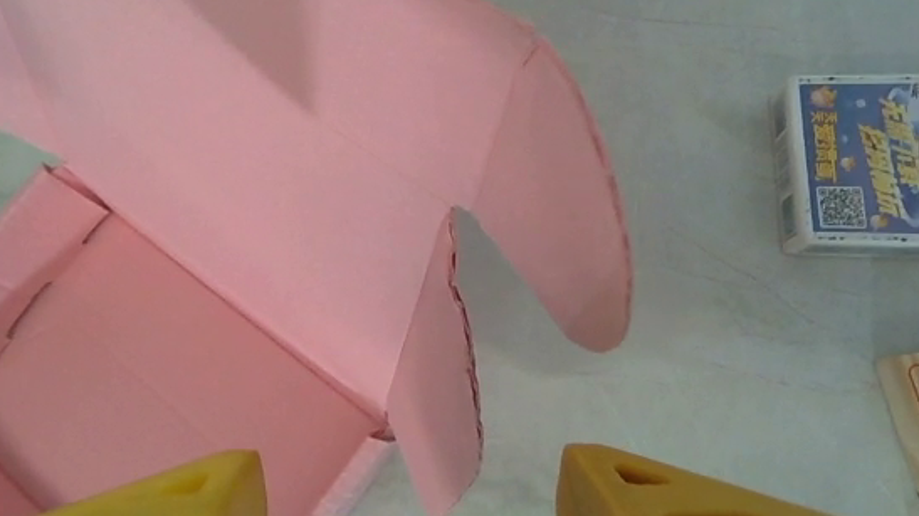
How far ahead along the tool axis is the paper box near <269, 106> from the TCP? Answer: roughly 0.057 m
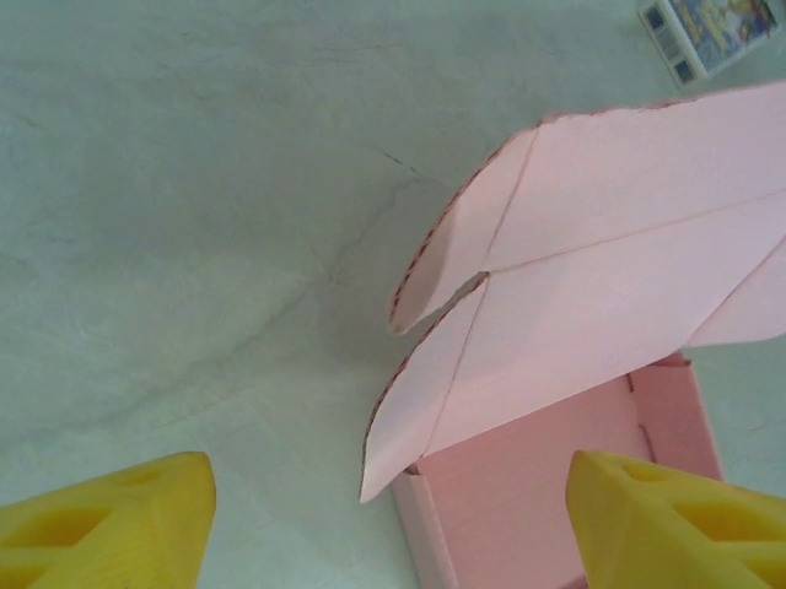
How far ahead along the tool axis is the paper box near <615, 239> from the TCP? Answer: roughly 0.048 m
